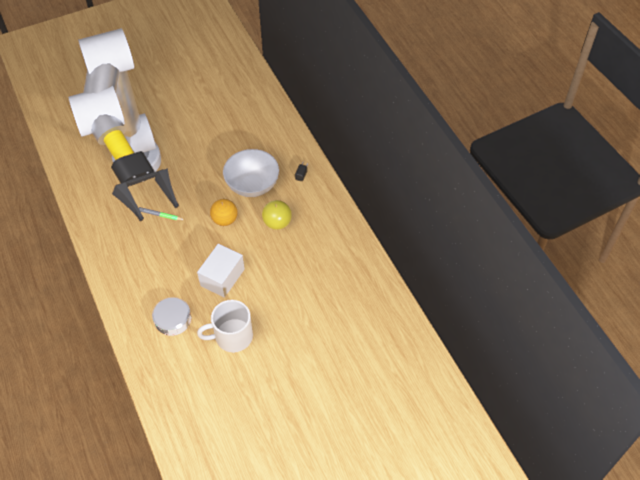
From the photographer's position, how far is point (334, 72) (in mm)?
2380

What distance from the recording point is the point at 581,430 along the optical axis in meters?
1.78

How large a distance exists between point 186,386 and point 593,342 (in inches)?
33.67

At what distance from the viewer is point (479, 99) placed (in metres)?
3.53

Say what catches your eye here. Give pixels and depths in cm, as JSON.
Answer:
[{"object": "mug", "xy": [230, 322], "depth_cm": 192.7}, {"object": "bowl", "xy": [251, 172], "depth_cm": 216.9}]

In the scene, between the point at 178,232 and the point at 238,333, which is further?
the point at 178,232

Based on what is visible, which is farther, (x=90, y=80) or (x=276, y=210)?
(x=276, y=210)

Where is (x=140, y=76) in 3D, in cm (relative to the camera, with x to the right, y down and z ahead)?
(-50.4, -45.9, 236.9)

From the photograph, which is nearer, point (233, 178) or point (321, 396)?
point (321, 396)

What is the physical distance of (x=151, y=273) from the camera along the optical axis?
6.582 ft

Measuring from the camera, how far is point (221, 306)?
1.87 m

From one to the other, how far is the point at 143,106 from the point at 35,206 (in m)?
1.12

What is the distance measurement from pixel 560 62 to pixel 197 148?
6.694ft

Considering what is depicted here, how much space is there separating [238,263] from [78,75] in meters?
0.82

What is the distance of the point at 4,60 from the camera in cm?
240.6

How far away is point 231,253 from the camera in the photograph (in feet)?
6.43

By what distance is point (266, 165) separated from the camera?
2159mm

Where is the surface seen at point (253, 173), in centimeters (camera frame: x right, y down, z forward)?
(-17.1, -17.1, 216.8)
